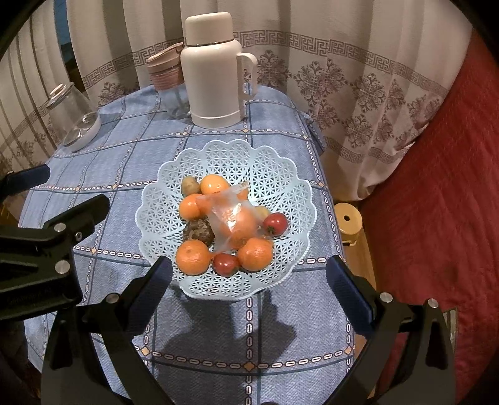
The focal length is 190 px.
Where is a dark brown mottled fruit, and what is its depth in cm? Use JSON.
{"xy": [198, 232], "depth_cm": 22.6}
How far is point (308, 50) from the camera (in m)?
0.367
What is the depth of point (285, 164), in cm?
25.5
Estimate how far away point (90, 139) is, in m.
0.399
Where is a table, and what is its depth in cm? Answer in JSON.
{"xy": [281, 336], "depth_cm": 18.0}
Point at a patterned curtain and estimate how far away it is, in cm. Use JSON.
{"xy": [343, 78], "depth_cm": 48.1}
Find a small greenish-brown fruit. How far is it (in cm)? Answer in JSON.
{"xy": [190, 185], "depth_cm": 25.5}
